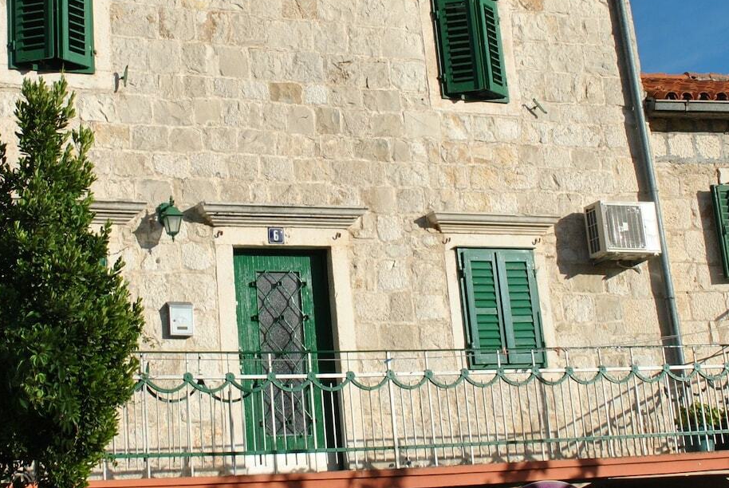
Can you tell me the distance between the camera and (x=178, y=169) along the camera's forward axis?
12.7 metres

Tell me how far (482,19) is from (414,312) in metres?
3.01

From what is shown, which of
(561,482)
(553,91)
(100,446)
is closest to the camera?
(100,446)

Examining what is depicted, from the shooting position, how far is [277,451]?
39.6 ft

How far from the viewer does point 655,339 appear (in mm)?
14029

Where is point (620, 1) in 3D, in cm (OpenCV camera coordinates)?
(258, -244, 1507)

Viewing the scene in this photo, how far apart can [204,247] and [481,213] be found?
8.72 feet

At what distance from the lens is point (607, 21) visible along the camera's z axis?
15.1 meters

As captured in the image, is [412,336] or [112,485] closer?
[112,485]

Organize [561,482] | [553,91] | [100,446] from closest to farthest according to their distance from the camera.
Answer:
[100,446] → [561,482] → [553,91]

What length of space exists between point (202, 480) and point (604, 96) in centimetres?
595

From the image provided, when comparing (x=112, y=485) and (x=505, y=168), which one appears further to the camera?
(x=505, y=168)

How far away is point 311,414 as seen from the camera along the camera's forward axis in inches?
487

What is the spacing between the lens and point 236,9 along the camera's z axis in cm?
1341

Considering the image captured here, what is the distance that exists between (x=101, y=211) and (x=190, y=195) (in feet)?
2.73

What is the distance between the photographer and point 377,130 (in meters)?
13.6

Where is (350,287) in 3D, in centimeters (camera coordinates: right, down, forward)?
(-12, 38, 1301)

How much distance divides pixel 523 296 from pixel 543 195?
1040 millimetres

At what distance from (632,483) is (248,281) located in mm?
3910

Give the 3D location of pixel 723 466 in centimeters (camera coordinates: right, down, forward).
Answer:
(299, 184, 1269)

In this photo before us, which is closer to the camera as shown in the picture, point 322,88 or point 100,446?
point 100,446

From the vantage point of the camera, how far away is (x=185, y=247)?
12.5m

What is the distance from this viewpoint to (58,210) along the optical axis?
31.8 feet
